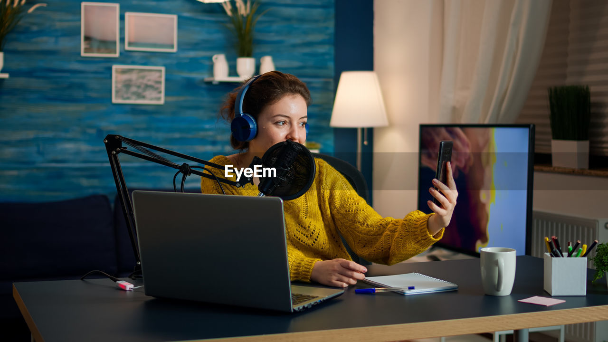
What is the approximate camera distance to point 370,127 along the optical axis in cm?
399

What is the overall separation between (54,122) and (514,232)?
2.69 m

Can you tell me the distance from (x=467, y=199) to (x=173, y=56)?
2124mm

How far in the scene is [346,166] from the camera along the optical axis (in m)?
1.91

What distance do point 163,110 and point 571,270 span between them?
9.55 feet

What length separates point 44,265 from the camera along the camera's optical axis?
3025 millimetres

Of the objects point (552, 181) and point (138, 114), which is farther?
point (138, 114)

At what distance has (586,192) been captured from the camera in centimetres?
246

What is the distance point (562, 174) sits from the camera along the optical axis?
8.64 ft

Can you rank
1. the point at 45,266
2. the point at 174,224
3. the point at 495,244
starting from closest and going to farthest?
the point at 174,224 → the point at 495,244 → the point at 45,266

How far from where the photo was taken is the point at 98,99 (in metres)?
3.54

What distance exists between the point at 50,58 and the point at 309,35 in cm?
165

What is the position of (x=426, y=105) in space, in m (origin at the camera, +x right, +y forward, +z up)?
(0.73, 3.45, 0.40)

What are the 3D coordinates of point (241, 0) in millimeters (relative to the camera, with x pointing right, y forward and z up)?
(-406, 3705, 1102)

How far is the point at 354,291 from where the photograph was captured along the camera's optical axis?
1241mm

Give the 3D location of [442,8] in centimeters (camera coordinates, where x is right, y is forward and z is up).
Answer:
(78, 322, 91)

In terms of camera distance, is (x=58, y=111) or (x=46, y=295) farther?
(x=58, y=111)

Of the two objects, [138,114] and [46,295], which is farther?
[138,114]

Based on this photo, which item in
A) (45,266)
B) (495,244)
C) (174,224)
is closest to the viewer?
(174,224)

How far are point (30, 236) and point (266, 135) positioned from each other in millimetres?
2083

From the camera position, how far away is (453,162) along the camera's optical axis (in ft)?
8.30

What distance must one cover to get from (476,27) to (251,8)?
59.6 inches

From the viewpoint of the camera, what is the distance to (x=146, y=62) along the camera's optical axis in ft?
11.9
